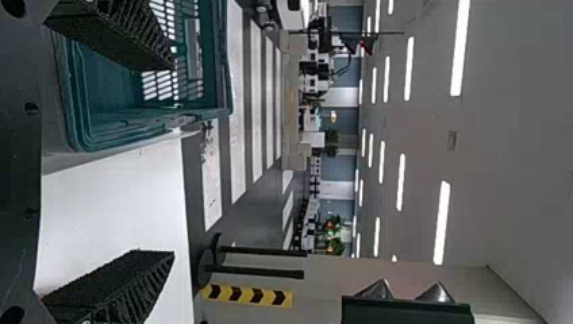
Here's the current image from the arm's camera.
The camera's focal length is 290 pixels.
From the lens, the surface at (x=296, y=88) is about 7.55 m away.
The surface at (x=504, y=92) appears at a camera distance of 2.75 m.
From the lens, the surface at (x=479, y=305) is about 2.32 m away.
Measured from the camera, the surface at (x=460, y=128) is 3.64 m away.
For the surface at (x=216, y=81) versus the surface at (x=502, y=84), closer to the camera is the surface at (x=216, y=81).
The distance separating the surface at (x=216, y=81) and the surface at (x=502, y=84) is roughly 3.25 m.
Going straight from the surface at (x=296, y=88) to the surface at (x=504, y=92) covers 5.27 m.
